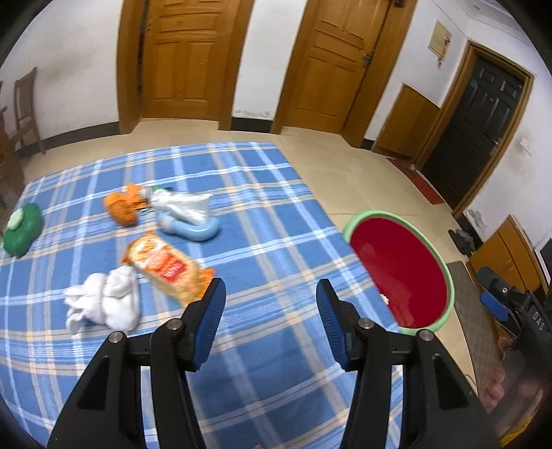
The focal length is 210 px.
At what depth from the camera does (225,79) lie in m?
1.289

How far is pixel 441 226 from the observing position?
4.825 feet

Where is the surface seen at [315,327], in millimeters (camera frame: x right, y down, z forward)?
(40, 95, 186)

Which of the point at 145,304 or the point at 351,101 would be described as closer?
the point at 145,304

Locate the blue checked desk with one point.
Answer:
(276, 214)

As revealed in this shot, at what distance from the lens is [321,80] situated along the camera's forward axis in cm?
161.0

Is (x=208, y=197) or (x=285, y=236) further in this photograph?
(x=285, y=236)

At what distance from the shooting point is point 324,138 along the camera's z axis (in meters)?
1.942

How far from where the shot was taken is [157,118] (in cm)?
159.9

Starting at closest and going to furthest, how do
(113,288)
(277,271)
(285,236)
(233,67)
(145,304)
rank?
(113,288)
(145,304)
(277,271)
(285,236)
(233,67)

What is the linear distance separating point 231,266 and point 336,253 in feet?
0.421

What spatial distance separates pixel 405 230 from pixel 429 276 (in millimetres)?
112

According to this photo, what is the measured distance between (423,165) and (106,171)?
9.950 ft

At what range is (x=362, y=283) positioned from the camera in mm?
231

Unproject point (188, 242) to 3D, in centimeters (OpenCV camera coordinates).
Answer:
(-9.3, 1.5, 22.0)

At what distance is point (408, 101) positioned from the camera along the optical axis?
156.5cm

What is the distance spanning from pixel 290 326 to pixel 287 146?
1.634 meters
